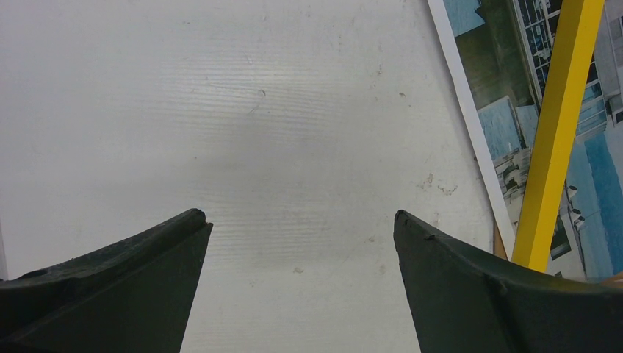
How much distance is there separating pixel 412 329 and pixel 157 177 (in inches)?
10.78

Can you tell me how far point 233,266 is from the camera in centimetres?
27.1

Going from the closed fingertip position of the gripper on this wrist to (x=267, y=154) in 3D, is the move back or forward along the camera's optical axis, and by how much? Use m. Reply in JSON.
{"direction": "forward", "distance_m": 0.107}

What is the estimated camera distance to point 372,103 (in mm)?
262

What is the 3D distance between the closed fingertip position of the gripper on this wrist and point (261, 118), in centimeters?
12.5

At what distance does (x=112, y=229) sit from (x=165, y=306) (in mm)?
178

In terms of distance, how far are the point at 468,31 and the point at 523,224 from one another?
18.4 centimetres

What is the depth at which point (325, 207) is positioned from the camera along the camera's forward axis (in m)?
0.273

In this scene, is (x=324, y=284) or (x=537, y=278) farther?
(x=324, y=284)

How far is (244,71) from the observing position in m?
0.242

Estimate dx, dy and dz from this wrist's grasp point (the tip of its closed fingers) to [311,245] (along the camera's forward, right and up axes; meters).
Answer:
(0.128, 0.007, -0.040)

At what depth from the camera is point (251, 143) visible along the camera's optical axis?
0.831ft

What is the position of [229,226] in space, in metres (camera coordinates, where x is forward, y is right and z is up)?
(0.263, -0.066, -0.038)

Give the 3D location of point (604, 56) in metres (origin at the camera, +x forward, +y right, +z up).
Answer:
(0.288, 0.270, 0.114)

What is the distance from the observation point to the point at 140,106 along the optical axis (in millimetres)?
235

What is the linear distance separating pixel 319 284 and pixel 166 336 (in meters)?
0.193

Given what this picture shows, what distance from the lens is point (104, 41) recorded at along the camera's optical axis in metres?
0.223

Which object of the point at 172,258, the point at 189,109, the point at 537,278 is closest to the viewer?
the point at 537,278

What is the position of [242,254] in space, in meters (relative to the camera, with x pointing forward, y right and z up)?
(0.270, -0.057, -0.063)

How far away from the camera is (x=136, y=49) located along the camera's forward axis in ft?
0.746

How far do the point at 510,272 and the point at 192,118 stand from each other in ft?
0.746

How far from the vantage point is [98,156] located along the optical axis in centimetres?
23.7

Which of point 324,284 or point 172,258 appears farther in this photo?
point 324,284

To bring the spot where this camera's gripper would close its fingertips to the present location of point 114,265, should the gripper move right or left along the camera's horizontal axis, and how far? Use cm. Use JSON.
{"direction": "left", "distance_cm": 4.5}

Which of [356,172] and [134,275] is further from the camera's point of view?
[356,172]

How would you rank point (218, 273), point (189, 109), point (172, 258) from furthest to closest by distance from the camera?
point (218, 273) → point (189, 109) → point (172, 258)

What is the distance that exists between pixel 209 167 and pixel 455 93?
0.216 meters
